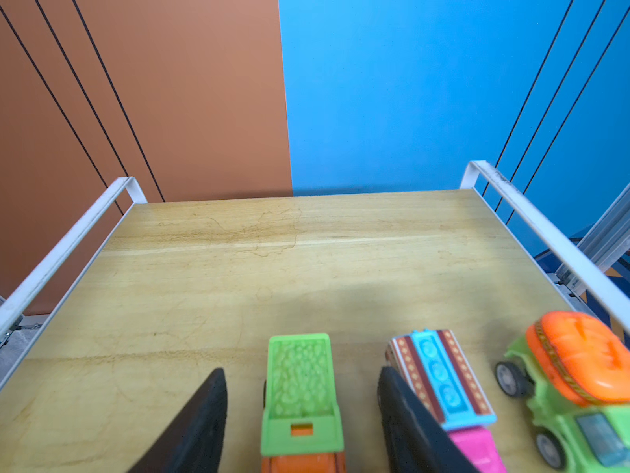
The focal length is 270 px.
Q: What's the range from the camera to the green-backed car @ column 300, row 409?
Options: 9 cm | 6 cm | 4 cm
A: 9 cm
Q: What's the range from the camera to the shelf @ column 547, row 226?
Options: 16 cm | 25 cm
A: 16 cm
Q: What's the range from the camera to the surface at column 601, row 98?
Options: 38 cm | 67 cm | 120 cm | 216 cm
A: 38 cm
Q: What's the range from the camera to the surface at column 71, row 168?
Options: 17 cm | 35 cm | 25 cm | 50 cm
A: 35 cm
